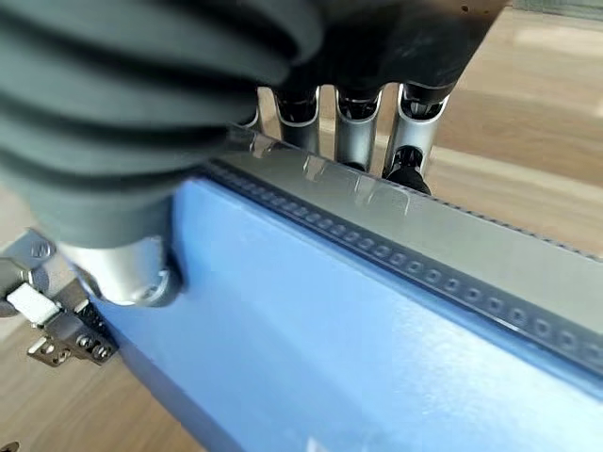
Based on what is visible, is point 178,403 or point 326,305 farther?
point 178,403

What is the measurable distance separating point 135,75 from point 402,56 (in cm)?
5.2

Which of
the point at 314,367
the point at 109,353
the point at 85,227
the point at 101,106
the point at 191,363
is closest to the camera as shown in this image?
the point at 101,106

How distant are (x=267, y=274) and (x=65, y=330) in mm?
171

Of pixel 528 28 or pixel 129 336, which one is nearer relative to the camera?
pixel 129 336

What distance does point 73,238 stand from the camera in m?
0.063

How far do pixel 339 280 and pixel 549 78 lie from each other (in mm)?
658

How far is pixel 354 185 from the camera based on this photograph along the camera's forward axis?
6.8 centimetres

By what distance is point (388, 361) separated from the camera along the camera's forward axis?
59mm

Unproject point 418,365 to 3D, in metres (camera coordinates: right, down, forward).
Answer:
(0.024, 0.023, 0.055)

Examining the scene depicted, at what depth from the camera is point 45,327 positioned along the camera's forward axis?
0.168 meters

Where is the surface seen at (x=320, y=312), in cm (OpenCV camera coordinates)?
(0.8, 1.7, 6.9)

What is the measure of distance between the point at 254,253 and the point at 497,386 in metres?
0.052

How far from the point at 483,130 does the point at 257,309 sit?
2.261 feet

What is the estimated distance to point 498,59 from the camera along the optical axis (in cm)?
50.2

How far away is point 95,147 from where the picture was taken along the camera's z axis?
0.145 feet

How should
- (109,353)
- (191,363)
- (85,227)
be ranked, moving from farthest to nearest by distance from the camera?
(109,353) → (191,363) → (85,227)

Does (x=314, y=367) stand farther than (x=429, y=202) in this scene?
Yes

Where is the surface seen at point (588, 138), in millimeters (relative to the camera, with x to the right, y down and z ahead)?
(527, -180, 508)

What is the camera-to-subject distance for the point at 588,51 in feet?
1.409

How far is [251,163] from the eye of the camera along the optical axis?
7.4 cm

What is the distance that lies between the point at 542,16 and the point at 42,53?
0.661m

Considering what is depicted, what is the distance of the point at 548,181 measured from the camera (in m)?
0.586
